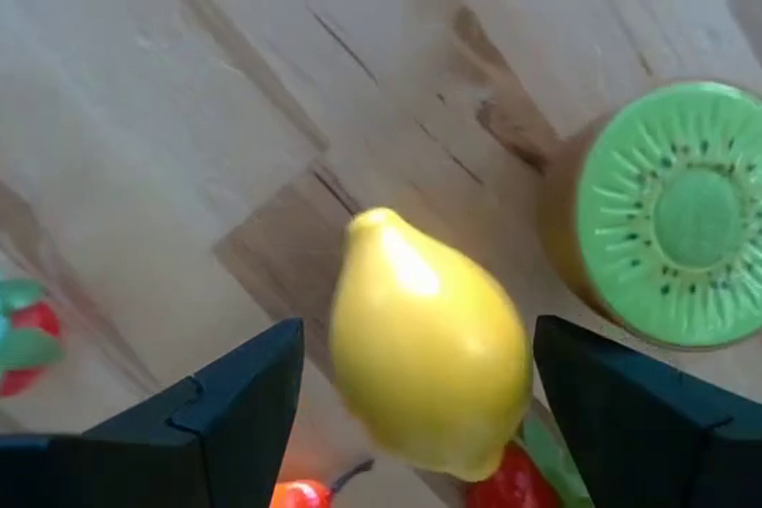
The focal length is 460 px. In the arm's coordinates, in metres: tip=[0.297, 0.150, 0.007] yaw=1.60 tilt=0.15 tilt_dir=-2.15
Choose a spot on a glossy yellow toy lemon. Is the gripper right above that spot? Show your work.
Glossy yellow toy lemon: at (428, 363)
Going straight down, the gripper lands at: (428, 331)
Offset right in the picture ≈ 0.001 m
Offset up in the picture ≈ 0.006 m, after correcting for the viewing angle (in raw pixels, the point is below the landing spot)
Picture right, in the arm's axes = (cos(yaw), sin(yaw)) = (cos(1.60), sin(1.60)) = (-0.029, 1.000)
Picture up, in the arm's axes = (-sin(yaw), cos(yaw)) = (-1.000, -0.029)
Move = offset right · picture right + offset up · picture up = 0.001 · (-0.029, 1.000) + 0.006 · (-1.000, -0.029) = (-0.006, 0.001) m
Goal = tip + move = (0.297, 0.150) + (-0.006, 0.001) = (0.291, 0.151) m
Length of the move = √((-0.006)² + 0.001²) = 0.006 m
Lined up (within 0.02 m)? 0.006 < 0.02, so yes
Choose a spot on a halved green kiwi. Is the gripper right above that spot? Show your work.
Halved green kiwi: at (693, 212)
Going straight down, the gripper lands at: (428, 331)
Offset right in the picture ≈ 0.047 m
Offset up in the picture ≈ 0.033 m
Picture right, in the arm's axes = (cos(yaw), sin(yaw)) = (cos(1.60), sin(1.60)) = (-0.029, 1.000)
Picture up, in the arm's axes = (-sin(yaw), cos(yaw)) = (-1.000, -0.029)
Move = offset right · picture right + offset up · picture up = 0.047 · (-0.029, 1.000) + 0.033 · (-1.000, -0.029) = (-0.034, 0.046) m
Goal = tip + move = (0.297, 0.150) + (-0.034, 0.046) = (0.263, 0.196) m
Length of the move = √((-0.034)² + 0.046²) = 0.057 m
Lined up (within 0.02 m)? 0.057 ≥ 0.02, so no
